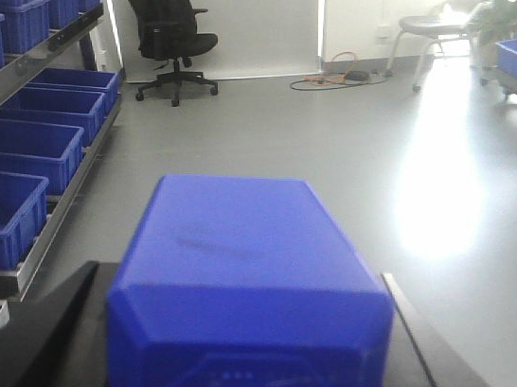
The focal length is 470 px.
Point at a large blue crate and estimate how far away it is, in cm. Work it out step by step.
Pixel: (250, 316)
Endpoints: (108, 311), (392, 311)
Size in the image = 392 - 108 = 284 px
Real size ≈ 4.3 cm
Depth = focal length × real size / size in the image = 470 × 4.3 / 284 = 7.1 cm
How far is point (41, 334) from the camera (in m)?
0.081
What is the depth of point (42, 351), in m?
0.077
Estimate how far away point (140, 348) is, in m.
0.066
